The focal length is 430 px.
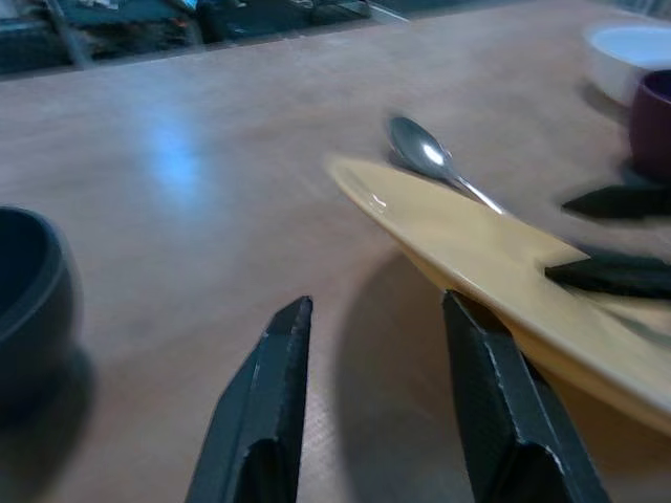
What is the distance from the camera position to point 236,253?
0.238 meters

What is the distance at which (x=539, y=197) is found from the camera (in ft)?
0.953

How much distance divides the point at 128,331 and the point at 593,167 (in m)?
0.332

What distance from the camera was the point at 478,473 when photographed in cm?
7.4

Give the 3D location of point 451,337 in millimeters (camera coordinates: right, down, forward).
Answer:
(25, 20, 97)

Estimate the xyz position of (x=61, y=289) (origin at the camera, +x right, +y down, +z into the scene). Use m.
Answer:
(-0.099, 0.014, 0.148)

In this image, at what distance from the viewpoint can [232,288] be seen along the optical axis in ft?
0.718

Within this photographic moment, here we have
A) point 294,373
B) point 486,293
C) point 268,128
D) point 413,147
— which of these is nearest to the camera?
point 294,373

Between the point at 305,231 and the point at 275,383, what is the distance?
7.18 inches

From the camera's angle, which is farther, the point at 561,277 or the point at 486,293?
the point at 561,277

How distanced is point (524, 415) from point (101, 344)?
19.1 centimetres

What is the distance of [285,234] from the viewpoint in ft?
0.823

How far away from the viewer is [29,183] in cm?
29.1

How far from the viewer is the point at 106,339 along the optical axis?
197mm

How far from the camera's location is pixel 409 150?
309 mm

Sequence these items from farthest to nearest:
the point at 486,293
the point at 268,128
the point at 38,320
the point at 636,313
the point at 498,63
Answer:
the point at 498,63
the point at 268,128
the point at 636,313
the point at 38,320
the point at 486,293

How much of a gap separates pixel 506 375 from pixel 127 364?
0.563 feet

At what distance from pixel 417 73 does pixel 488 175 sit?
203 millimetres

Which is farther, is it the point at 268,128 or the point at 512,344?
the point at 268,128

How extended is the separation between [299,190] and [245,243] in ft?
0.206

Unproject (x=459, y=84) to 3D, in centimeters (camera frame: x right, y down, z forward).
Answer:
(12.0, -17.2, 44.0)

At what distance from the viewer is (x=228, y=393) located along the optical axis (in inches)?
2.91

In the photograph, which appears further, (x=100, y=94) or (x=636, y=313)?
(x=100, y=94)
